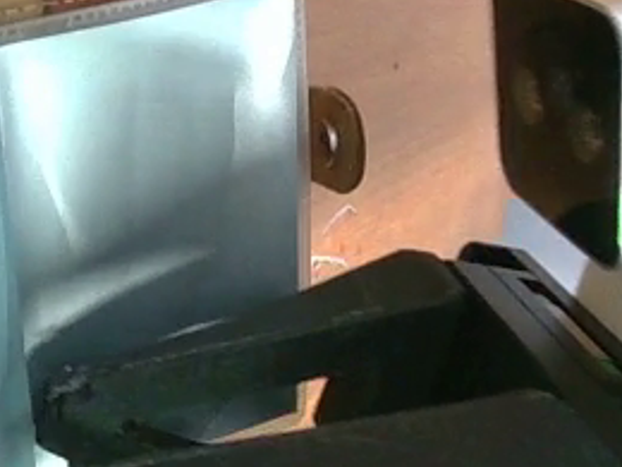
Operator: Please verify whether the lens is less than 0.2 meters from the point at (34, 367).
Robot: Yep
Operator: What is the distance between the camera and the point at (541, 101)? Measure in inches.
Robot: It's roughly 6 inches from the lens.
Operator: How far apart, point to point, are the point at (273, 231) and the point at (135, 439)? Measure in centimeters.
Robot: roughly 5 centimeters
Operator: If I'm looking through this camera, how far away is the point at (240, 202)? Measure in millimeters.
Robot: Estimated at 170 millimeters.
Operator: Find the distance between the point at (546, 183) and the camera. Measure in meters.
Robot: Maybe 0.16 meters.
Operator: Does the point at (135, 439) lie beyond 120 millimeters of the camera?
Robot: Yep
